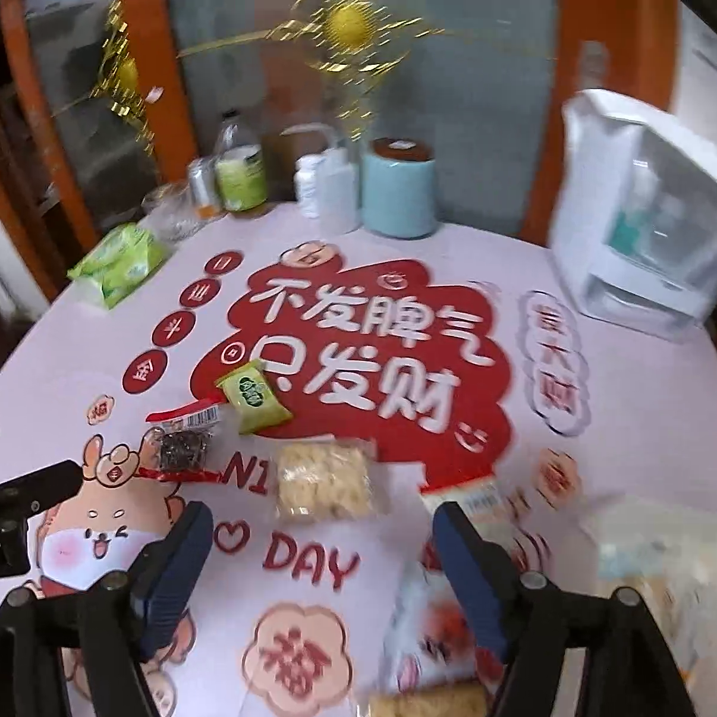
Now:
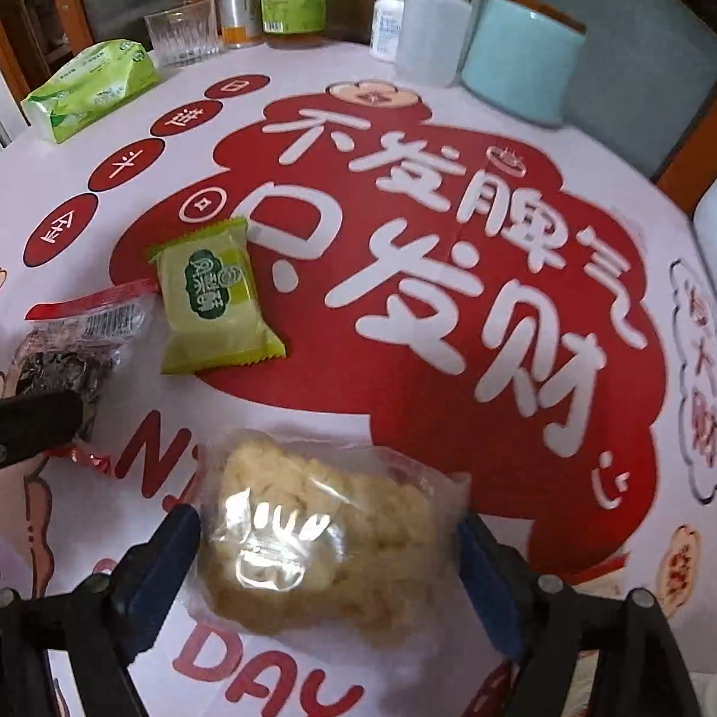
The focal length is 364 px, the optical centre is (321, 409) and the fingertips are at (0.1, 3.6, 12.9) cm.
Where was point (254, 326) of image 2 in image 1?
[276, 407]
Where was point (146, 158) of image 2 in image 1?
[186, 325]
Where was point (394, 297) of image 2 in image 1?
[335, 382]
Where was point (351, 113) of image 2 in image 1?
[297, 276]
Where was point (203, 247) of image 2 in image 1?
[244, 376]
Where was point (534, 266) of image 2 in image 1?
[408, 345]
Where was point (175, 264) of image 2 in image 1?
[232, 386]
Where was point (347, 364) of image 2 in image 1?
[319, 416]
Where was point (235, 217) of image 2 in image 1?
[253, 358]
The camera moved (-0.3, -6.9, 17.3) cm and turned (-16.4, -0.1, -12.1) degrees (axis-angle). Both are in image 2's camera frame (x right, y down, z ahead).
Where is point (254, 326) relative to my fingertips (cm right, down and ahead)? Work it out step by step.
Same point in image 1: (276, 407)
Lens distortion: small
Without the rotation = (276, 407) rotated by (16.4, 0.1, 12.1) degrees = (287, 290)
Disparity in y = 290 - 326 = -36 px
Pixels from centre = 290 - 409 = -119 px
Depth = (focal length · move down - pixels from centre · move ahead) / disparity = (364 · (-6.9) - (-119) · 17.3) / (-36) = (-2511.6 - (-2058.7)) / (-36) = -452.9 / (-36) = 12.6 cm
Right of the camera = (x - centre x) · depth / focal length = (254 - 321) · 12.6 / 364 = -2.3 cm
Down from the camera = (y - centre y) · depth / focal length = (326 - 409) · 12.6 / 364 = -2.9 cm
Offset = (right, down, depth) - fingertips = (-2.3, -2.9, 12.6) - (0.1, 3.6, 12.9) = (-2.4, -6.5, -0.3) cm
Between the fingers? no
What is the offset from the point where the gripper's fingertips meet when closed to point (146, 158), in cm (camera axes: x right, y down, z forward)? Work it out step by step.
Same point in image 1: (186, 325)
Lens distortion: too large to triangulate
Depth by eye ≈ 18.8 cm
Right of the camera ≈ -12.3 cm
Down from the camera ≈ -17.6 cm
Offset = (right, down, depth) - fingertips = (-12.3, -17.6, 18.8) - (0.1, 3.6, 12.9) = (-12.4, -21.2, 5.9) cm
Between the fingers? no
